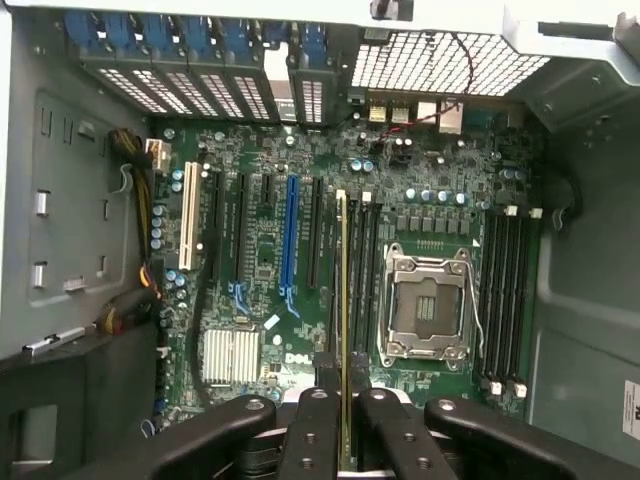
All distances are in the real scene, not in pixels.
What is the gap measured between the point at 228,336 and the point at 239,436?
0.24 metres

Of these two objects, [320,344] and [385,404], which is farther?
[320,344]

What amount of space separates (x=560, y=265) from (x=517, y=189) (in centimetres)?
7.0

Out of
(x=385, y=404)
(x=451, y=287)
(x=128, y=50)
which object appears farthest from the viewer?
(x=451, y=287)

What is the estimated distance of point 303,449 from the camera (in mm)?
80

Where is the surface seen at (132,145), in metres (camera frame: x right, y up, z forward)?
(-0.125, 0.067, 0.262)

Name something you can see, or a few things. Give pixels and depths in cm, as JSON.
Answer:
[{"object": "empty processor socket", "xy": [425, 306], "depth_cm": 32.8}]

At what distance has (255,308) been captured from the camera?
0.33 m

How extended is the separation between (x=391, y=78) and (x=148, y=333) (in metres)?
0.26

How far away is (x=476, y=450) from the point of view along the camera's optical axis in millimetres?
93

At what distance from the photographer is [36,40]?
196 millimetres

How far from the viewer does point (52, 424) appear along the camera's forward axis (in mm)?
207

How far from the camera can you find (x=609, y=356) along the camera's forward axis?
248 mm

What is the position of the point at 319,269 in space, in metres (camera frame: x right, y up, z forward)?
(0.000, -0.021, 0.330)

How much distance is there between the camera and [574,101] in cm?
23.7

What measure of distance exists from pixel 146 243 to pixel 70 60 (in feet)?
0.48

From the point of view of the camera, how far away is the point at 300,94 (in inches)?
10.07

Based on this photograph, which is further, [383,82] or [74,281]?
[383,82]
